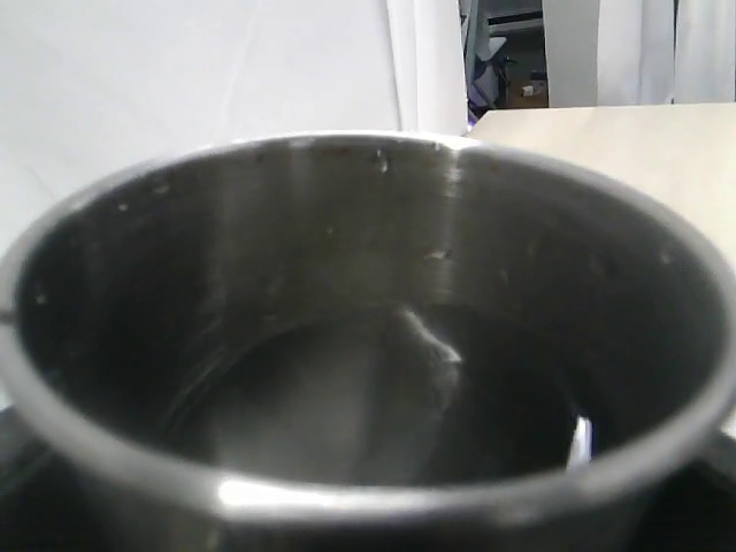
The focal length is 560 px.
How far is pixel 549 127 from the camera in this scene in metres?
0.807

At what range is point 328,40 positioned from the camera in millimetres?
590

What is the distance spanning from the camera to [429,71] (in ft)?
2.407

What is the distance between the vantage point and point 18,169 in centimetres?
34.5

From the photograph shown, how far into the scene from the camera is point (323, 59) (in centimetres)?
58.7

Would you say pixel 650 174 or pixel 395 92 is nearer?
pixel 650 174

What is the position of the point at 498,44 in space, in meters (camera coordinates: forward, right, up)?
(2.945, 0.688, 1.064)

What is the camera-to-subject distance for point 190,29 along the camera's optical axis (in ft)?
1.448

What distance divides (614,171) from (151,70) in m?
0.497

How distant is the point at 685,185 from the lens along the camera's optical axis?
58.2cm

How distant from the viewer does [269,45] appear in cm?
51.8

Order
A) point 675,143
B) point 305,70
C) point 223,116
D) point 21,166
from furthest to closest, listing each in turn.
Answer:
point 675,143 > point 305,70 > point 223,116 > point 21,166

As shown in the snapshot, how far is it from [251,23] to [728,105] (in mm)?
598

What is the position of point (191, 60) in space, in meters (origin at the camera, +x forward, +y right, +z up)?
(0.444, -0.135, 0.148)

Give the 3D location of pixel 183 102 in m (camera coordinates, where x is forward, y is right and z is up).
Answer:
(0.441, -0.141, 0.114)

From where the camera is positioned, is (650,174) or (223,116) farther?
(650,174)

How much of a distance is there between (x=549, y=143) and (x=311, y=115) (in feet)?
1.153

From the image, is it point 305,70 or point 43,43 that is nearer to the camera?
point 43,43

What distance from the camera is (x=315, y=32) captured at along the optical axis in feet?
1.877

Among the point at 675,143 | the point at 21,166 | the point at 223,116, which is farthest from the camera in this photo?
the point at 675,143

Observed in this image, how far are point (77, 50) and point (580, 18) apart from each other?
7.471ft

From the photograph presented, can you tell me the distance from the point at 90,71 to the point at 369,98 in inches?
13.88

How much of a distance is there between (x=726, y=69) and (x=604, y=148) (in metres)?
0.304
